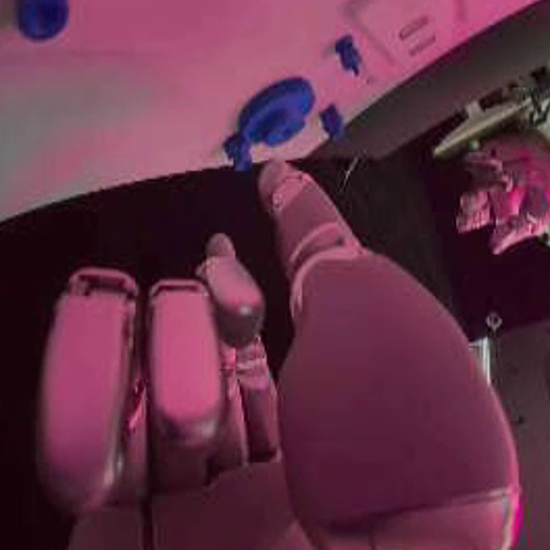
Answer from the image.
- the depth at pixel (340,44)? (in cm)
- 15.9 cm.
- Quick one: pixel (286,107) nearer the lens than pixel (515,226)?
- Yes.
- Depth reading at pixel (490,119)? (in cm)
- 112.0 cm.
